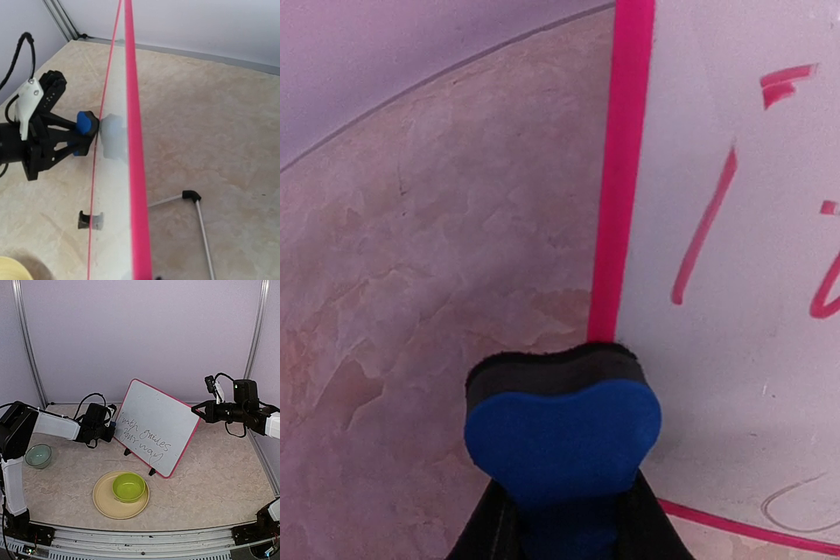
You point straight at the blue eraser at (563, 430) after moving 0.1 cm to the left and 3.1 cm up.
